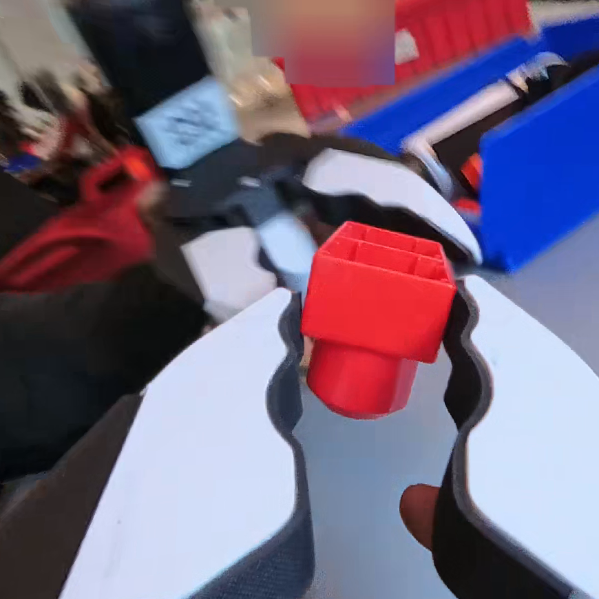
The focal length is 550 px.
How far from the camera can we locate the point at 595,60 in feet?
1.565

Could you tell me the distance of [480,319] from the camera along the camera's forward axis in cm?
10.7

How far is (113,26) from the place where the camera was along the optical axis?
0.727ft

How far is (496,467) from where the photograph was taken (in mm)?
74

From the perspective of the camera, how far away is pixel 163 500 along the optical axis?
0.252 ft

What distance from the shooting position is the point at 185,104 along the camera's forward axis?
0.258m

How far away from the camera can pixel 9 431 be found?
396 millimetres

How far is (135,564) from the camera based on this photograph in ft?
0.225

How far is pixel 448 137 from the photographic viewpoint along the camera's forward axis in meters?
0.468
